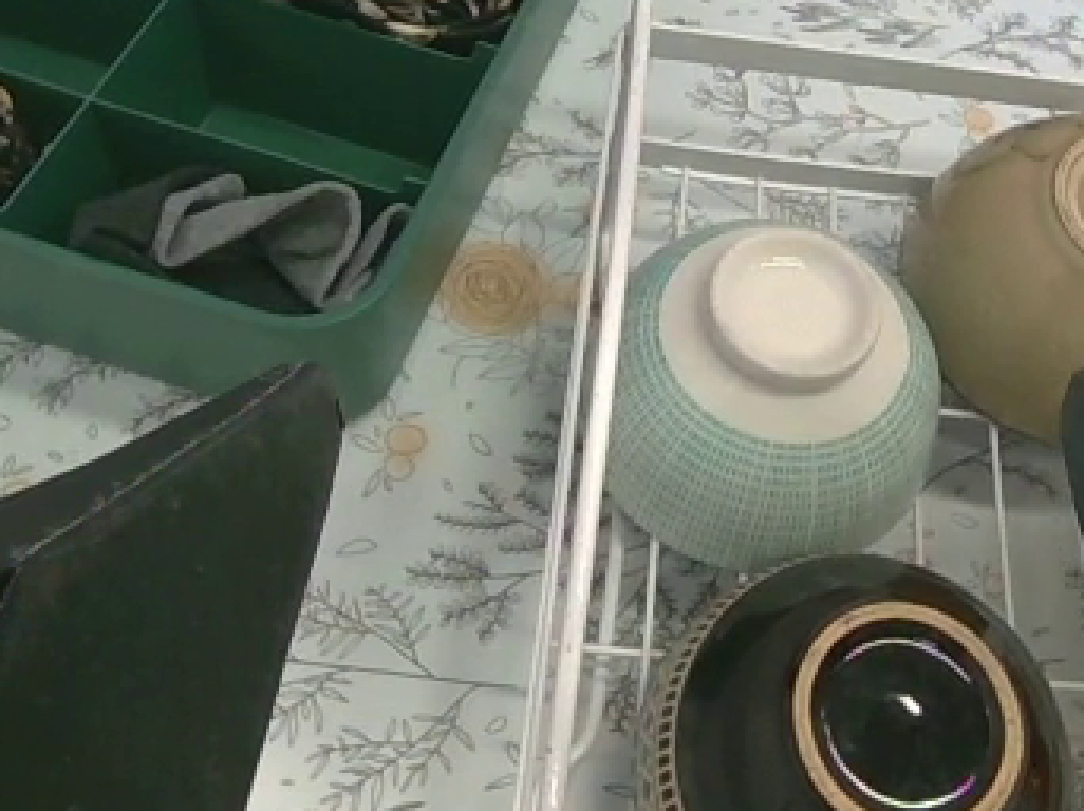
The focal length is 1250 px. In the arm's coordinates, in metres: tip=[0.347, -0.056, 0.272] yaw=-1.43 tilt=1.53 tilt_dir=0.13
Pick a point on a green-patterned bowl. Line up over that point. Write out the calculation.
Green-patterned bowl: at (774, 429)
Where the gripper would land: (590, 703)
Error right in the picture ≈ 0.048 m
Error up in the picture ≈ 0.086 m
Picture right, in the arm's axes = (cos(yaw), sin(yaw)) = (cos(-1.43), sin(-1.43)) = (0.140, -0.990)
Picture up, in the arm's axes = (-sin(yaw), cos(yaw)) = (0.990, 0.140)
Move = error right · picture right + error up · picture up = 0.048 · (0.140, -0.990) + 0.086 · (0.990, 0.140) = (0.092, -0.035) m
New position = tip + move = (0.347, -0.056) + (0.092, -0.035) = (0.439, -0.091) m
Distance to move = √(0.092² + (-0.035)²) = 0.098 m
Lined up to begin with (within 0.02 m)? 0.098 ≥ 0.02, so no
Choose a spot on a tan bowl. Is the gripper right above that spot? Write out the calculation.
Tan bowl: at (1076, 245)
Where the gripper would land: (590, 703)
Error right in the picture ≈ 0.132 m
Error up in the picture ≈ 0.142 m
Picture right, in the arm's axes = (cos(yaw), sin(yaw)) = (cos(-1.43), sin(-1.43)) = (0.140, -0.990)
Picture up, in the arm's axes = (-sin(yaw), cos(yaw)) = (0.990, 0.140)
Move = error right · picture right + error up · picture up = 0.132 · (0.140, -0.990) + 0.142 · (0.990, 0.140) = (0.159, -0.111) m
New position = tip + move = (0.347, -0.056) + (0.159, -0.111) = (0.506, -0.167) m
Distance to move = √(0.159² + (-0.111)²) = 0.194 m
Lined up (within 0.02 m)? 0.194 ≥ 0.02, so no
